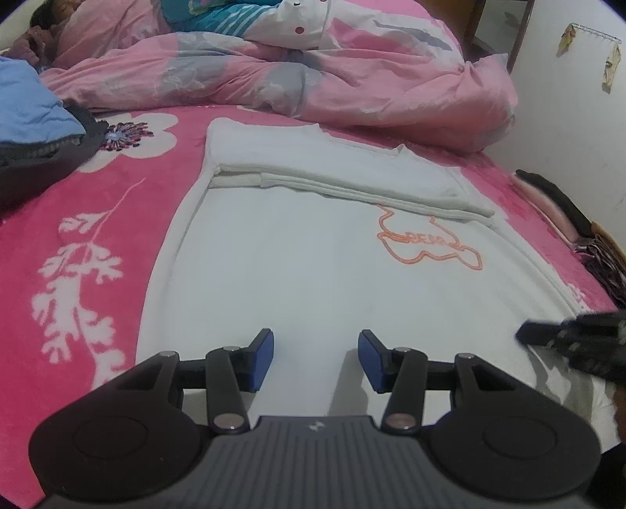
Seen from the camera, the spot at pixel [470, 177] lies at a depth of twenty-four inches.
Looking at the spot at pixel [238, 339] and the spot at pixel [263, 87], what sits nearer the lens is the spot at pixel [238, 339].
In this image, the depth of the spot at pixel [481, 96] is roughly twenty inches.
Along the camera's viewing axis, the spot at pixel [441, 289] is ten inches out.
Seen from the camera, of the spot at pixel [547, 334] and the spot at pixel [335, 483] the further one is the spot at pixel [547, 334].
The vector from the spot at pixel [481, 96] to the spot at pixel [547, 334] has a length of twenty-three inches.
